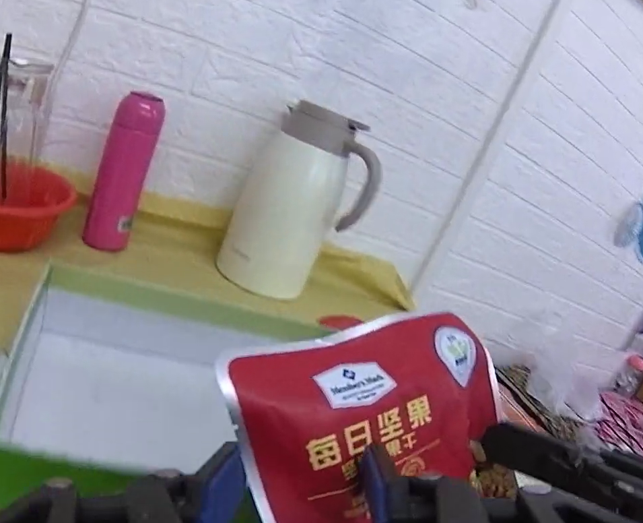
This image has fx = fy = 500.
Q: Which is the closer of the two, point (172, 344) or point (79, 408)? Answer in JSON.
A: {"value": "point (79, 408)"}
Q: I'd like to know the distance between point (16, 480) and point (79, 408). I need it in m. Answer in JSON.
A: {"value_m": 0.131}
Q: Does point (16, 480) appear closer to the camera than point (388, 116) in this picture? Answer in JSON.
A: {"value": true}
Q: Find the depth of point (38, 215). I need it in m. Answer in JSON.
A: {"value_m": 0.465}
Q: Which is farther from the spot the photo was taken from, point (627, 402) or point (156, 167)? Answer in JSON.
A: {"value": "point (627, 402)"}
